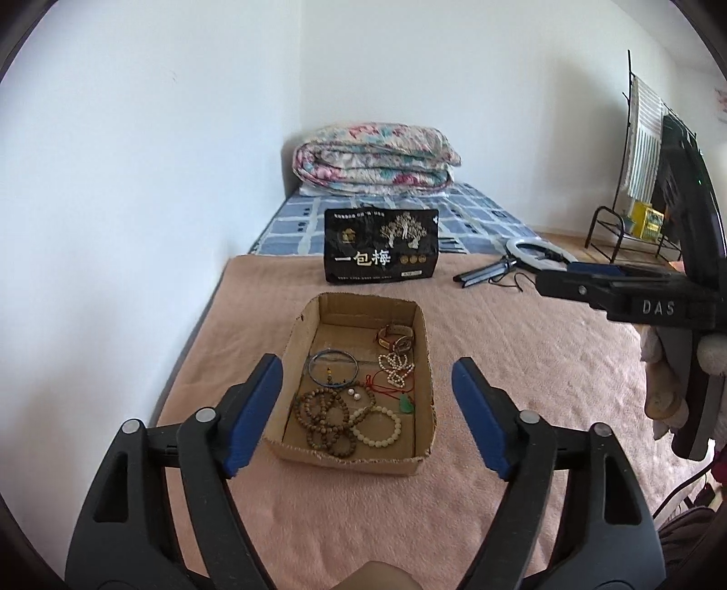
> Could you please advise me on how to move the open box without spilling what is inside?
Please hold it by its sides and keep it level, as its top is open and loose items could fall out.
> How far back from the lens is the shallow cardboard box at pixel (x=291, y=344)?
0.348 m
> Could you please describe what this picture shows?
A gripper with dark blue pads faces a bed holding an open box of beaded bracelets and other jewellery, a black packet and folded bedding, while another black device marked DAS is held by a gloved hand on the right.
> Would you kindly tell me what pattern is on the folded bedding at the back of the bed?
It has a colourful floral pattern on a pale background.
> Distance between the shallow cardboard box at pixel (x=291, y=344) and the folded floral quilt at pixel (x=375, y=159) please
0.986 m
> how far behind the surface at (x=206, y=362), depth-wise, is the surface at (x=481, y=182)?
1.256 m
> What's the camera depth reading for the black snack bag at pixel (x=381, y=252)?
0.549 m
